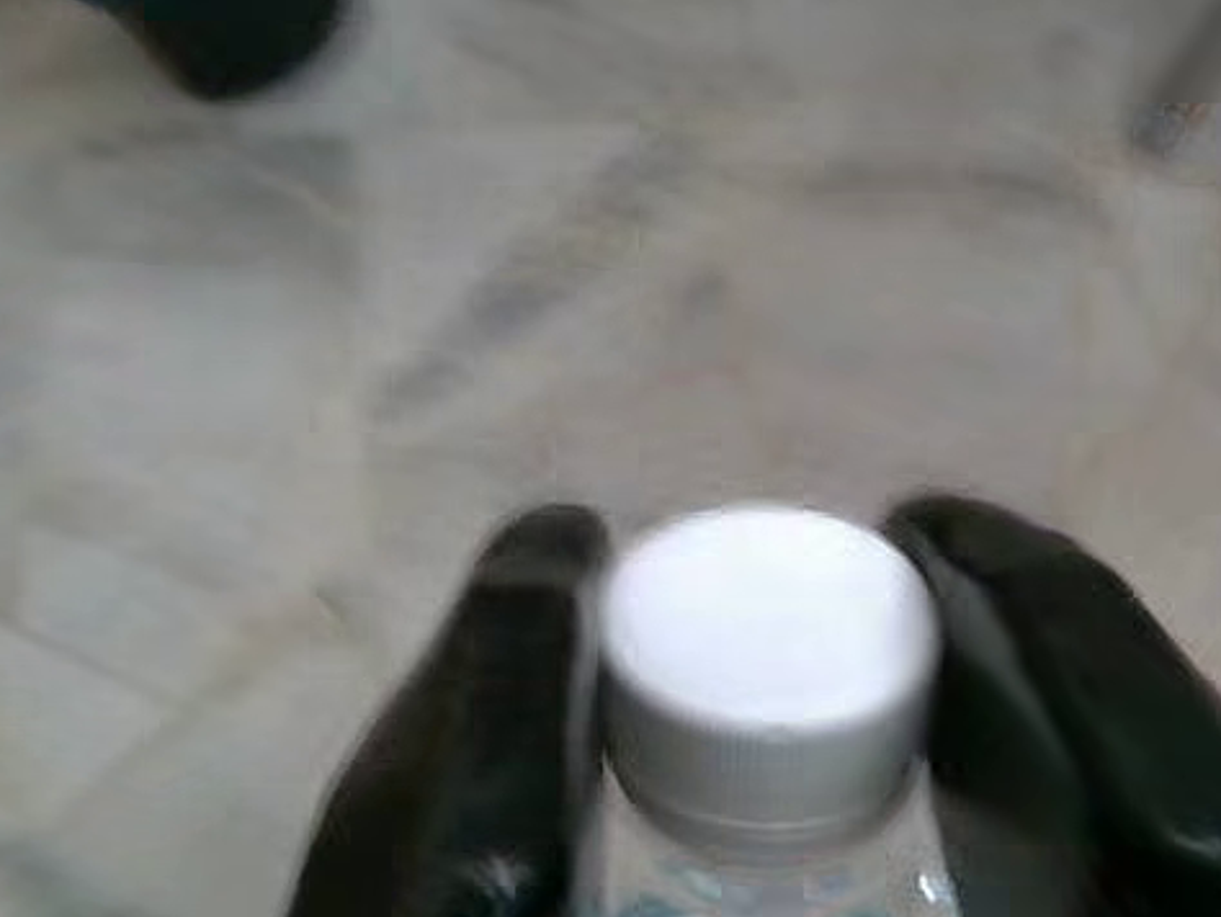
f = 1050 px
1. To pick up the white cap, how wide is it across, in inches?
Width-wise, the white cap comes in at 1 inch.
